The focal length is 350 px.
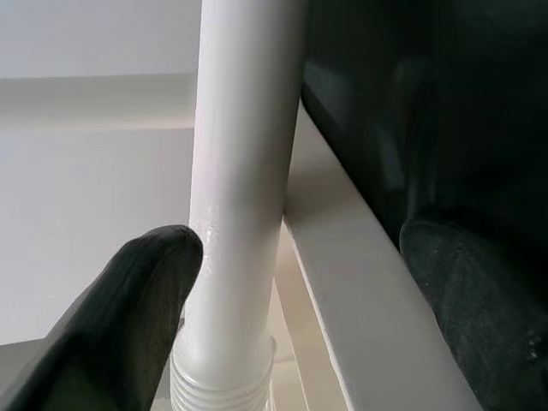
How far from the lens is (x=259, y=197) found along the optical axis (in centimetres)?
11.4

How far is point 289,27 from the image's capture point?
0.309 feet

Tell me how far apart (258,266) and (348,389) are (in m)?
0.06

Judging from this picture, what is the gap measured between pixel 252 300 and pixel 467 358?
3.25 inches

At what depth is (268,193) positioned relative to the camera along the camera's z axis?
0.378ft

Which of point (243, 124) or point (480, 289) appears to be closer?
point (480, 289)

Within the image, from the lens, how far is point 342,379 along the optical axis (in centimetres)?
8.2

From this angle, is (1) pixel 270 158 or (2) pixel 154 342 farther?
(1) pixel 270 158

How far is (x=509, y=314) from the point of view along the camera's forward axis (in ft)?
0.20

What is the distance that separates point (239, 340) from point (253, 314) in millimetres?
16

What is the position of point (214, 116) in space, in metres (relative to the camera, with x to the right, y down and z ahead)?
(-0.018, -0.026, 0.104)

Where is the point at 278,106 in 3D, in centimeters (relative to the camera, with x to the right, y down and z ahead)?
(0.1, -2.8, 10.3)

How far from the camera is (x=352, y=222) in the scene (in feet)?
0.40

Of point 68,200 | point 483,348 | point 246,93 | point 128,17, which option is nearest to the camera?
point 483,348

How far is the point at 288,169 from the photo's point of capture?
12.0cm

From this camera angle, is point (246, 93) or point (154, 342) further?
point (246, 93)

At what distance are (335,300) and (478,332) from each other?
0.128 feet

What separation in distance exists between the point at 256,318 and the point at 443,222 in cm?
9.2

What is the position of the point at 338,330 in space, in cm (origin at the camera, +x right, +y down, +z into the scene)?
(1.7, 3.5, 9.3)

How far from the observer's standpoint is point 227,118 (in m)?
0.10

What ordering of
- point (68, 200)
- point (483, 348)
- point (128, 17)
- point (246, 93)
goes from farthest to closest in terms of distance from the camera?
point (68, 200) → point (128, 17) → point (246, 93) → point (483, 348)

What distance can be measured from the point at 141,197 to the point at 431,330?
0.49 m

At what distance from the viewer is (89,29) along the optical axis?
0.37 m
